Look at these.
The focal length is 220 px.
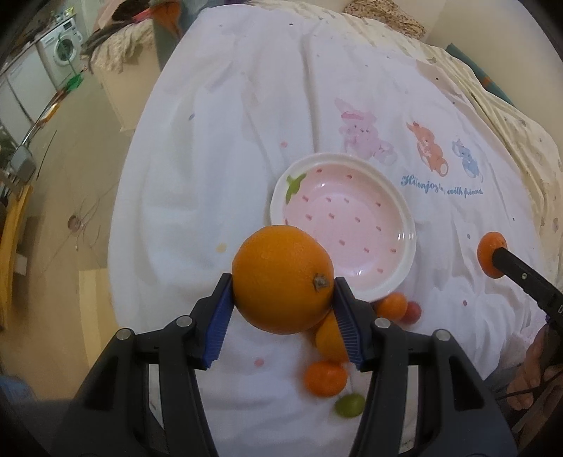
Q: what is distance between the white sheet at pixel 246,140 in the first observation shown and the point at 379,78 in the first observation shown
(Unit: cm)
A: roughly 43.8 cm
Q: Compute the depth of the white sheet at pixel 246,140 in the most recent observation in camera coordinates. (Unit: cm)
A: I'd say 28.2 cm.
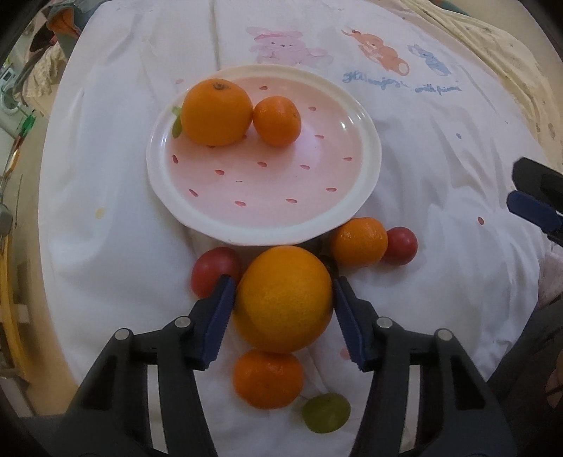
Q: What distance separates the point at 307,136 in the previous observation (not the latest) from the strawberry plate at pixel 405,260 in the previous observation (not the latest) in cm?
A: ~22.8 cm
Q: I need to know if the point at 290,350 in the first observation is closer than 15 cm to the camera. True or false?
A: false
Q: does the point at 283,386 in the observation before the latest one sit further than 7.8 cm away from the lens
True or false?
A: true
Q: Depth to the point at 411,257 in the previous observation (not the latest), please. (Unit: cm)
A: Approximately 24.6 cm.
